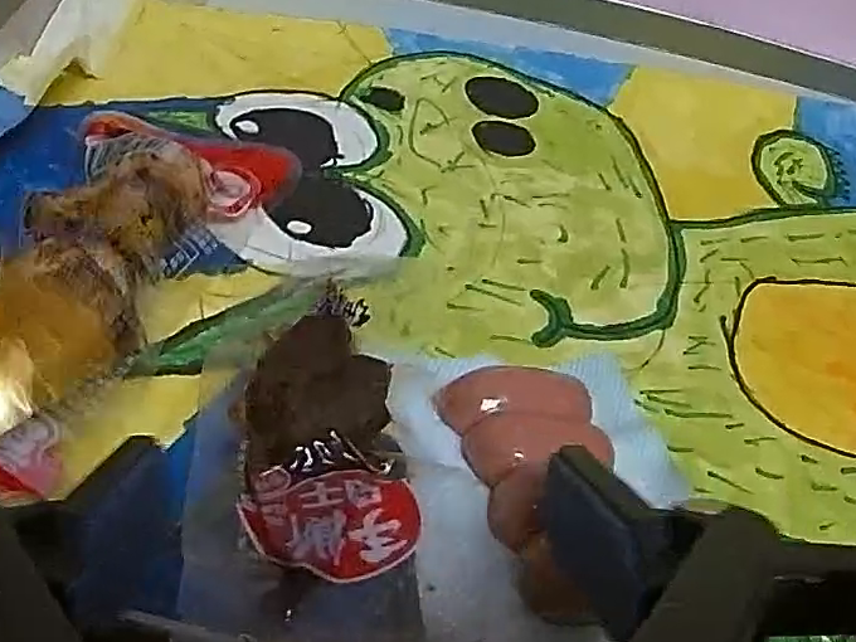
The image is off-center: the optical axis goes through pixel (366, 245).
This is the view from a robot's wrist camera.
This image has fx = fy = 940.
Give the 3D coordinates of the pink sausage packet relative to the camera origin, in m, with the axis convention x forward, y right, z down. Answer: (0.183, 0.030, 0.037)
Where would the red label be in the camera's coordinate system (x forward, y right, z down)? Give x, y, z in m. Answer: (0.153, -0.005, 0.042)
